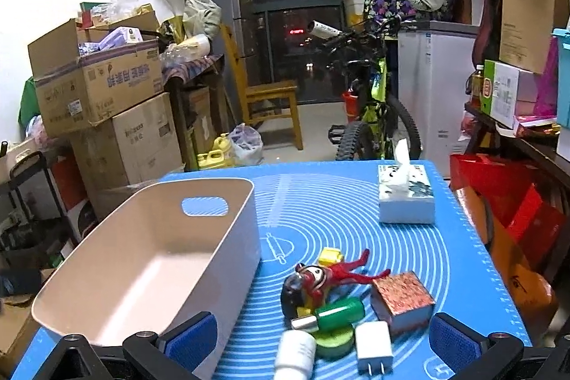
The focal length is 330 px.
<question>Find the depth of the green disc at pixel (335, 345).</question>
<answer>approx. 32.5 centimetres</answer>
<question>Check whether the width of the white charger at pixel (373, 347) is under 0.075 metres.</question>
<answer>yep</answer>
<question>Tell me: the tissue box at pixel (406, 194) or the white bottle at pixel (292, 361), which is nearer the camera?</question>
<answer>the white bottle</answer>
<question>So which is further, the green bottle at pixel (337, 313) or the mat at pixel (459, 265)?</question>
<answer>the mat</answer>
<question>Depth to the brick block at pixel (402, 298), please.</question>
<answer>approx. 34.7 centimetres</answer>
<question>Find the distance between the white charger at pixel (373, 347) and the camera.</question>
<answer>approx. 31.4 centimetres</answer>
